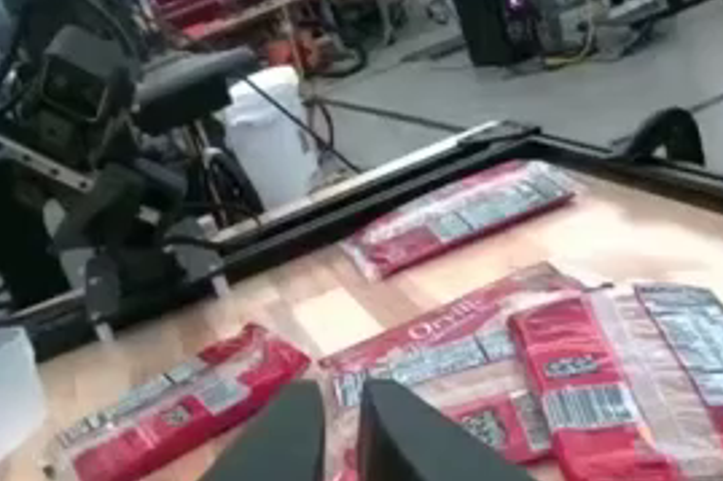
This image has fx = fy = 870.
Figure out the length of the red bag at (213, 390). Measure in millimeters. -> 162 millimetres end to end.
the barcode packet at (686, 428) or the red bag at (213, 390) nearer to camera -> The barcode packet is closer.
